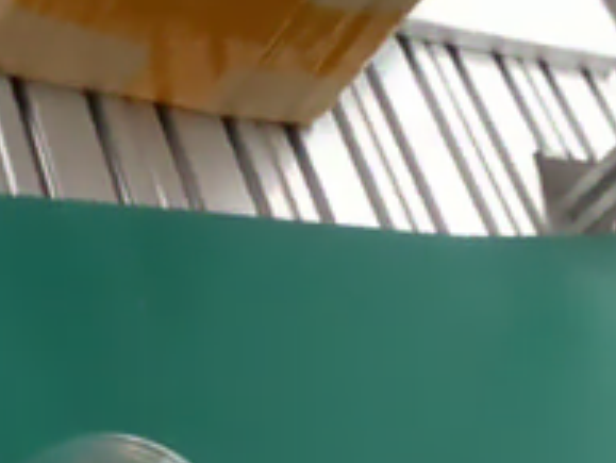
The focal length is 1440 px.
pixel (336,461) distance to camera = 0.635 m
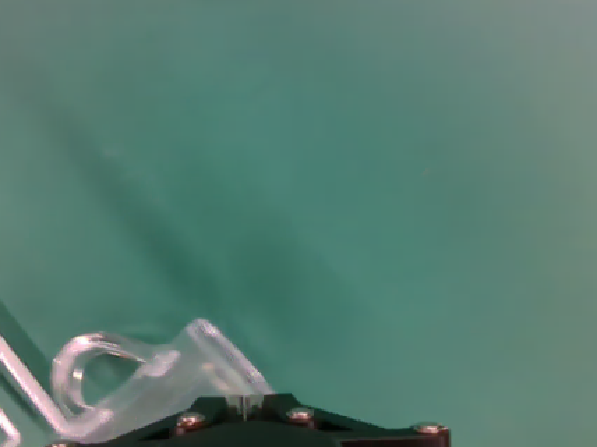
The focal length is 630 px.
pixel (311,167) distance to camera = 0.375 m
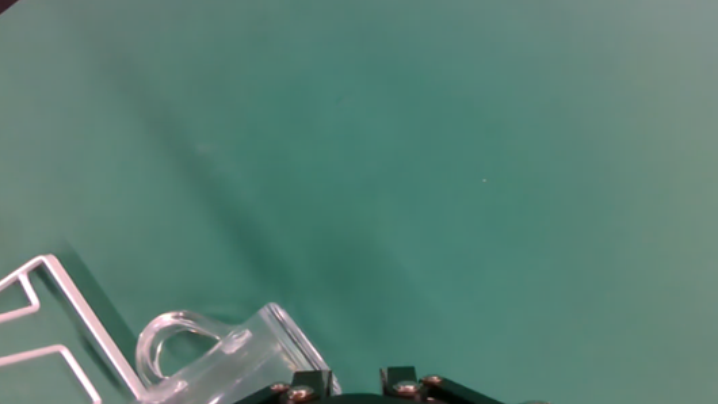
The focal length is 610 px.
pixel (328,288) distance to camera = 0.413 m
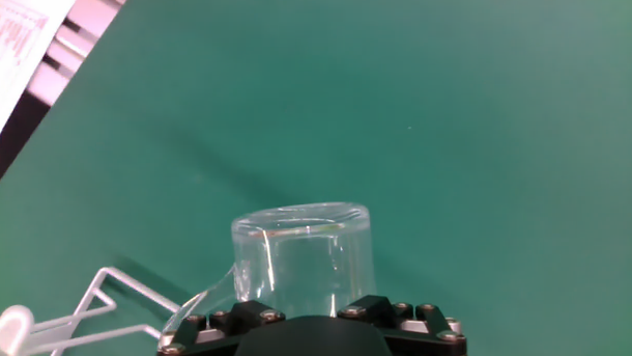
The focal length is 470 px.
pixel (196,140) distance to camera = 0.427 m
